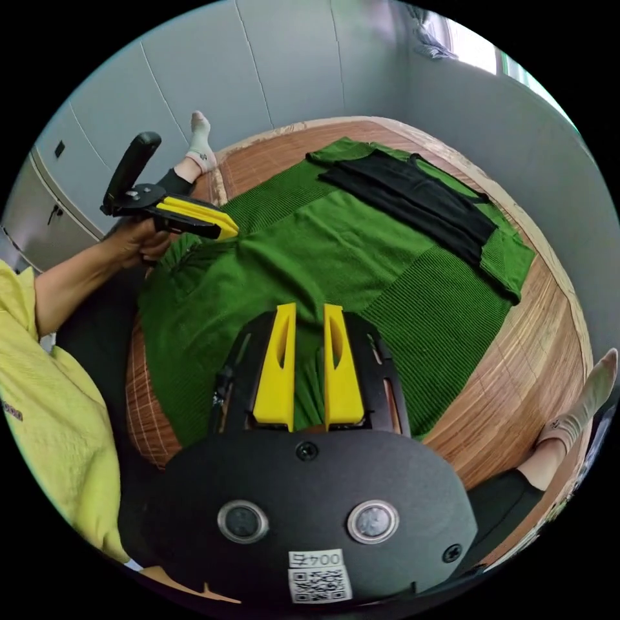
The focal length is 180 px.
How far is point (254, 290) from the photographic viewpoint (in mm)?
217

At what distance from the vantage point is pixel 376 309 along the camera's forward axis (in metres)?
0.18

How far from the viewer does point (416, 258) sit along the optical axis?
17.7 cm

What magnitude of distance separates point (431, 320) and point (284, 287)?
0.17m

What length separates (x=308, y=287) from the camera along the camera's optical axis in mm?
198

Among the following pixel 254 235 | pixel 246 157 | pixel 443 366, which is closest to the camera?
pixel 443 366

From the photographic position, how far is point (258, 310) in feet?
0.69

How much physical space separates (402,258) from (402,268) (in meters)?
0.01

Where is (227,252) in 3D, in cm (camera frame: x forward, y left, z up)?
(24.4, 12.7, 9.3)

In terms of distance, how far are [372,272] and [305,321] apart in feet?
0.29

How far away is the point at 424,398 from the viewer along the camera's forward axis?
0.15 m

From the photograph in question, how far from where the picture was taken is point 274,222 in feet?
0.74

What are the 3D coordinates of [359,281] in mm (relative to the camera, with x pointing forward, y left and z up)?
(186, -51, 35)

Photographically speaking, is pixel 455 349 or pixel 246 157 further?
pixel 246 157

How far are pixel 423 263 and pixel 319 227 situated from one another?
13.1 cm

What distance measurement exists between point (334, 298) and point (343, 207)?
128 millimetres

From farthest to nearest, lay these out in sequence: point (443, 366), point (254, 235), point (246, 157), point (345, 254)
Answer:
point (246, 157)
point (254, 235)
point (345, 254)
point (443, 366)

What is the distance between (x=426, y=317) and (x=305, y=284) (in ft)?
0.45

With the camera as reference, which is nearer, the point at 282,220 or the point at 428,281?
the point at 428,281

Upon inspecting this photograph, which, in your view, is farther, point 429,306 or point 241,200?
point 241,200

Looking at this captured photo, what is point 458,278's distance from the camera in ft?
0.54

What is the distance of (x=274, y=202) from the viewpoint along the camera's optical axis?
242 mm

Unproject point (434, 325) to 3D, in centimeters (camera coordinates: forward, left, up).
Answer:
(16.0, -12.7, -1.1)
